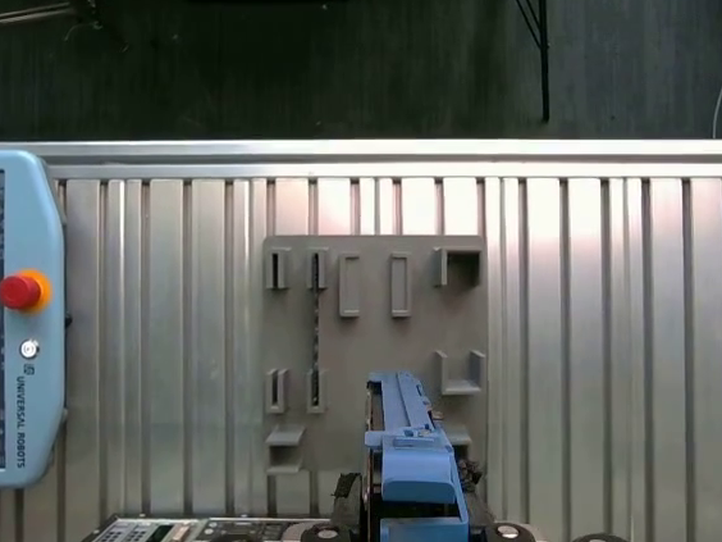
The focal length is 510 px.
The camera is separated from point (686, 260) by 0.48 m.
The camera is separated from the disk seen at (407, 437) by 0.14 m.
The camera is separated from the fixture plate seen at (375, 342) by 0.46 m.
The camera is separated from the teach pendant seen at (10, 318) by 0.44 m.
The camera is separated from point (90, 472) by 0.47 m.
